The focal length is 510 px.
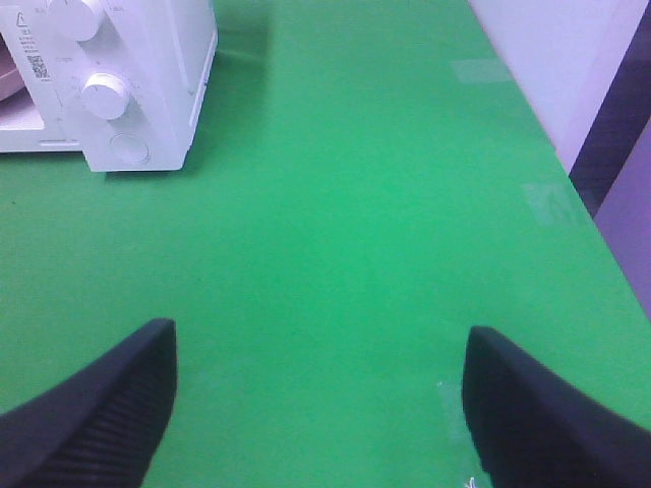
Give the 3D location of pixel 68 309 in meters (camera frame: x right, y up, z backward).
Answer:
(-0.213, -0.070, -0.425)

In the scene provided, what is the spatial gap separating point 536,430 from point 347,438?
297 mm

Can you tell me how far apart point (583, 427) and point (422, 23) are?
2.533ft

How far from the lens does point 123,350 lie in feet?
0.33

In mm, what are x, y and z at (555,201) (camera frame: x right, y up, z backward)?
(230, 24, -513)

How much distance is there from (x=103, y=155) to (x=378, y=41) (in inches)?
16.51

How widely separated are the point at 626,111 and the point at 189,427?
2032 mm

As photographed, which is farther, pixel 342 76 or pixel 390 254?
pixel 342 76

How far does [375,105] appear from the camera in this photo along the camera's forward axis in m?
0.62

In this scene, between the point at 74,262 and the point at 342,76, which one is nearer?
the point at 74,262

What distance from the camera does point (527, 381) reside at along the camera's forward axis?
0.289ft

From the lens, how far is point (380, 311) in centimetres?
42.4

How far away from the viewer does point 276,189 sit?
0.52 metres

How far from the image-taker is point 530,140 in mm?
578

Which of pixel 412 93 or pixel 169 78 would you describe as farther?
pixel 412 93

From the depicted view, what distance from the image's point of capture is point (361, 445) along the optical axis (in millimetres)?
352

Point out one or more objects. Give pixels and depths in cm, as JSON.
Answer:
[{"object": "grey wall", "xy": [549, 61], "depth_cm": 58.4}]

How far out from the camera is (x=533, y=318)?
16.57 inches
